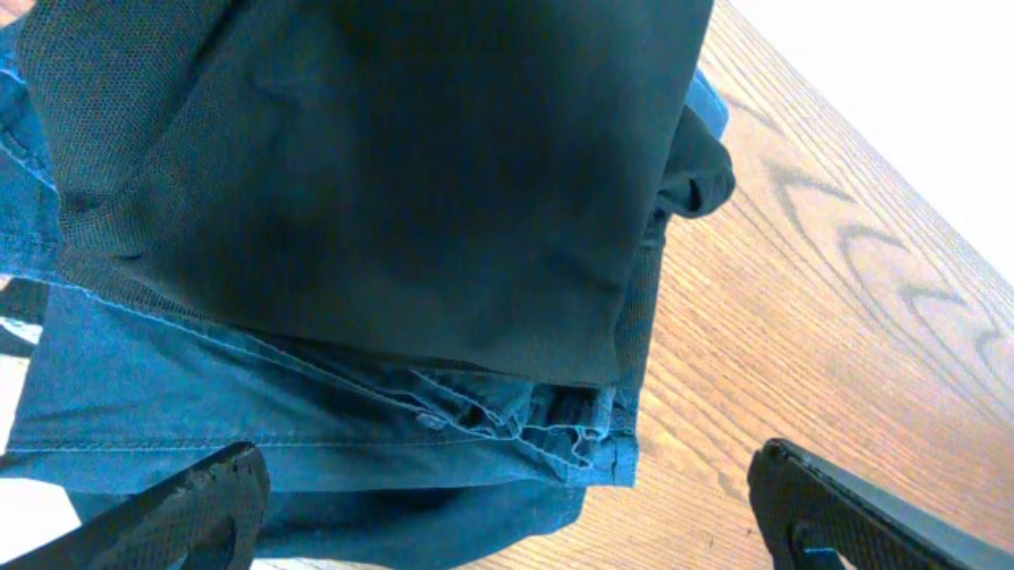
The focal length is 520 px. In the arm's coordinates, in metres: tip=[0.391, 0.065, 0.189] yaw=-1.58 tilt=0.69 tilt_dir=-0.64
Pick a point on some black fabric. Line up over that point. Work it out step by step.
Black fabric: pixel (396, 174)
Spot straight below the gripper: (381, 396)
Error right in the image ≈ -0.006 m (as if seen from straight overhead; perspective puts the point's pixel right of the landing spot)
Error up in the image ≈ 0.075 m
Image right, in the arm's axes = (cos(yaw), sin(yaw)) = (cos(-1.58), sin(-1.58)) = (-0.009, -1.000)
Image up, in the arm's axes = (-sin(yaw), cos(yaw)) = (1.000, -0.009)
Move = error right × image right + error up × image up = -0.006 × (-0.009, -1.000) + 0.075 × (1.000, -0.009) = (0.075, 0.005) m
New position = tip + move = (0.391, 0.065) + (0.075, 0.005) = (0.466, 0.070) m
Distance to move = √(0.075² + 0.005²) = 0.075 m
Lined up already (within 0.02 m)? 0.075 ≥ 0.02, so no
